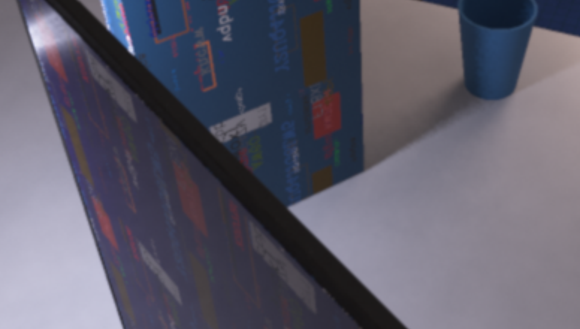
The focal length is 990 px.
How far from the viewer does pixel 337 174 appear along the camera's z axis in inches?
36.00

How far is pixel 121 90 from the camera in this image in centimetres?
43.2

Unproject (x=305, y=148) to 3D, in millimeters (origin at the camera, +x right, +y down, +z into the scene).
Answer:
(14, -14, 871)

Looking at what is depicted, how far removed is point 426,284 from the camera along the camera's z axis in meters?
0.834

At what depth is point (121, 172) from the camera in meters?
0.501

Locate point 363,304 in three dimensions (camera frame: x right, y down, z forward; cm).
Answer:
(2.4, 4.6, 32.3)

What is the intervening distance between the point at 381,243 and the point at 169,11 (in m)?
0.290

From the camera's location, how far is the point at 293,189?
896 millimetres

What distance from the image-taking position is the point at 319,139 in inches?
34.35

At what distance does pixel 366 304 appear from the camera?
322mm

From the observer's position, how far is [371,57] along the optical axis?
105.3 cm

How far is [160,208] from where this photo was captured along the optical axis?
47.1 cm

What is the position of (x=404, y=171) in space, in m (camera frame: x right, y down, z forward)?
(0.108, 0.006, 0.930)
